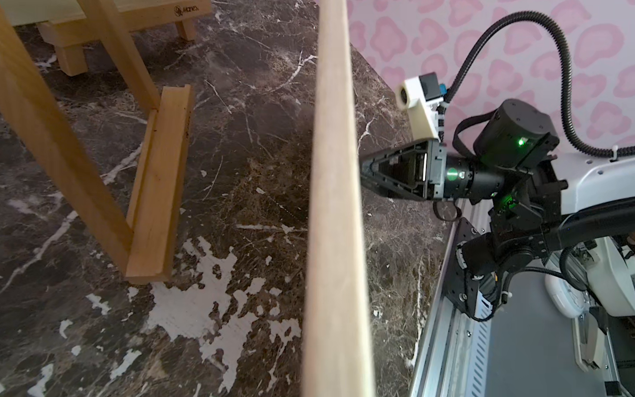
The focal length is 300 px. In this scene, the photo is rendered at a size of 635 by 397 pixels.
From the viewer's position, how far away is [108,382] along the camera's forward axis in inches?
9.16

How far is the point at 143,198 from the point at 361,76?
20.60 inches

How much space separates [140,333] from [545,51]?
797mm

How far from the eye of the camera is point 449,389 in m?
0.387

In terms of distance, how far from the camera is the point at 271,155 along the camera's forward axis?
420mm

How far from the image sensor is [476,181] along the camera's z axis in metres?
0.366

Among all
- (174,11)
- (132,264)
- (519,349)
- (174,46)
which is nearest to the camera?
(132,264)

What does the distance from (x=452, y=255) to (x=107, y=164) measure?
0.515 meters

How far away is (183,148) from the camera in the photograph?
29.7 cm

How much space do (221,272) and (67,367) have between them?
0.427ft

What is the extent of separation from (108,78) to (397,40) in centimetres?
60.4

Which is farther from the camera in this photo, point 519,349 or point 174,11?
point 519,349

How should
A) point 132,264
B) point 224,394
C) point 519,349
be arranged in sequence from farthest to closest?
point 519,349 → point 224,394 → point 132,264

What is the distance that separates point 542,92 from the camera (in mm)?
618

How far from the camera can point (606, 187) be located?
32.8 centimetres

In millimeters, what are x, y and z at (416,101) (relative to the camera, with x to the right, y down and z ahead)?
(122, -110, 361)

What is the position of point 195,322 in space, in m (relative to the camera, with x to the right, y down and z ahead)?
(-0.112, 0.109, 0.281)

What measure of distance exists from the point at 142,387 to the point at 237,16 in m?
0.509

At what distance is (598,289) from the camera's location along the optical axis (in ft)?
2.502

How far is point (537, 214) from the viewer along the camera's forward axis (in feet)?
1.176

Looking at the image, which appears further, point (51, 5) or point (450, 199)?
point (450, 199)

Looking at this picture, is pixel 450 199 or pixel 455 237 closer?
pixel 450 199

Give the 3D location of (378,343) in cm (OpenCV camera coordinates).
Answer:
(7.9, 17.4, 36.8)
